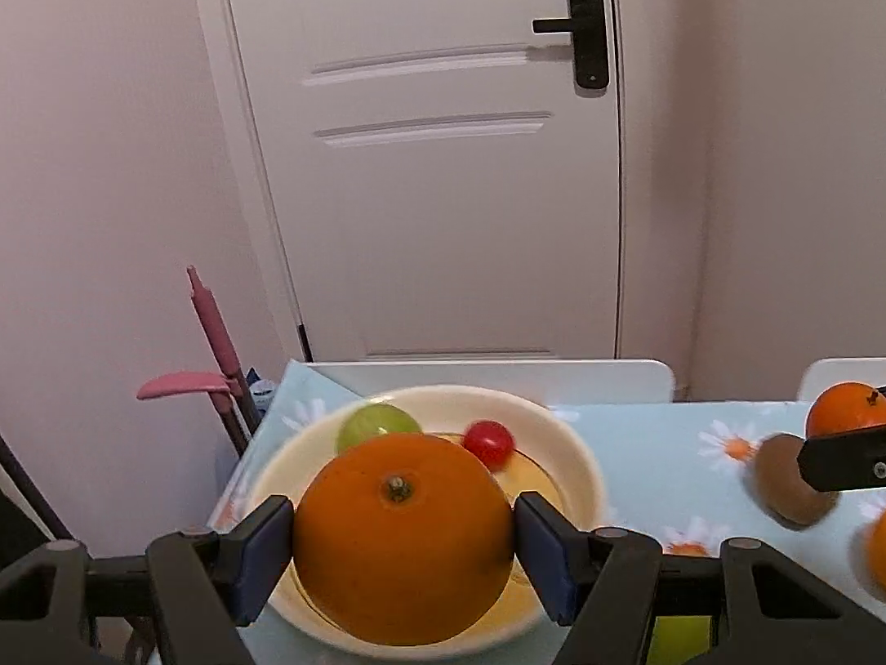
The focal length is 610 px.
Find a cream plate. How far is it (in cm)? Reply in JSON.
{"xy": [558, 466], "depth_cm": 35.3}
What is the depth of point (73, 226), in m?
0.784
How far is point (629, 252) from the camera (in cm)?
123.1
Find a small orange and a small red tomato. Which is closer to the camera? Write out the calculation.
Small orange: at (404, 524), depth ≈ 12.8 cm
Small red tomato: at (500, 447), depth ≈ 36.3 cm
Depths: 12.8 < 36.3
Closer: small orange
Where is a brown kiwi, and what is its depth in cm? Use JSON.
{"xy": [776, 480], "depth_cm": 30.2}
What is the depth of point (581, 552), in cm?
10.6
